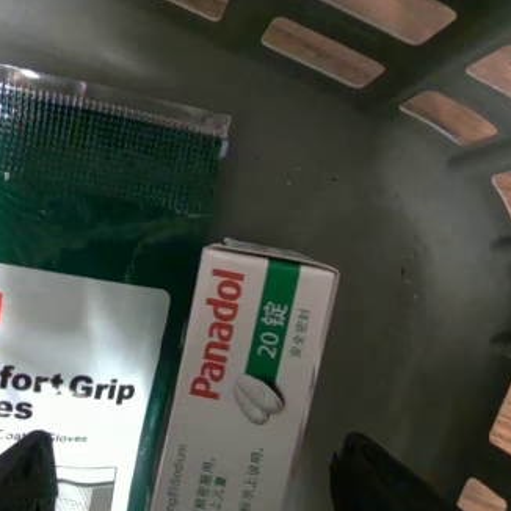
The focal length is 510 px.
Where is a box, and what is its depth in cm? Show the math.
Location: (262, 303)
Endpoints: (174, 396), (303, 424)
Apparent span = √((303 - 174)² + (424 - 396)²) = 132 px
True span ≈ 2.3 cm
Depth = focal length × true span / apparent span = 510 × 2.3 / 132 = 8.9 cm
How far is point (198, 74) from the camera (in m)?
0.125
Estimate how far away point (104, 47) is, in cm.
12.2
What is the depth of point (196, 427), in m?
0.089
